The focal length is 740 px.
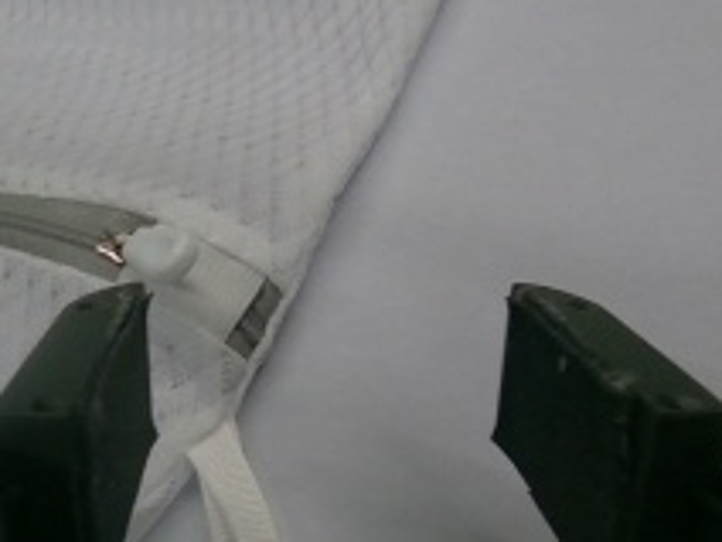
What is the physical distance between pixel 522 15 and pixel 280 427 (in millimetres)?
131

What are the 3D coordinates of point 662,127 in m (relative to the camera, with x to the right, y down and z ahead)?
(0.065, -0.031, 0.171)

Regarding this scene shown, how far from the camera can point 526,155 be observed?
0.561 feet

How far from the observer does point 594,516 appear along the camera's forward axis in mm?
80

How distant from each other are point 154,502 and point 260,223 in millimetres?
64

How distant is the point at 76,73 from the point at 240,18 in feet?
0.162

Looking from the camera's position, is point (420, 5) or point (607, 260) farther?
point (420, 5)

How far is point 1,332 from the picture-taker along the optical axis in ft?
0.474

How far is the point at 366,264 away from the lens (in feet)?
0.511

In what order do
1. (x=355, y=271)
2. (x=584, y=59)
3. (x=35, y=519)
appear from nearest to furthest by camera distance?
(x=35, y=519) < (x=355, y=271) < (x=584, y=59)

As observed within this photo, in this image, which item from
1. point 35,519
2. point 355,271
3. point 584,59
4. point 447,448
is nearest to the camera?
point 35,519

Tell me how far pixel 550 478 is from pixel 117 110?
0.498 ft

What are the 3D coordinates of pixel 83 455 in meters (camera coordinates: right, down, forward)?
(-0.026, 0.017, 0.067)

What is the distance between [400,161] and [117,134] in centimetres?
7.2

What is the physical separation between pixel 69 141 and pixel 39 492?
13.7 cm

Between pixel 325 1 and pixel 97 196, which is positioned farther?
pixel 325 1

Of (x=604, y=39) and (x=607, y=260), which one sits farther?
(x=604, y=39)

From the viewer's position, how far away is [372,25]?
204 millimetres

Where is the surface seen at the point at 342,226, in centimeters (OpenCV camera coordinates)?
(-0.5, -1.0, 16.3)

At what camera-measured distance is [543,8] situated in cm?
20.4

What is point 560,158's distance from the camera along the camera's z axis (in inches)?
6.64

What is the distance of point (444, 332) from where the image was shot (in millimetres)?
143

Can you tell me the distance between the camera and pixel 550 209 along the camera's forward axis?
0.160 meters
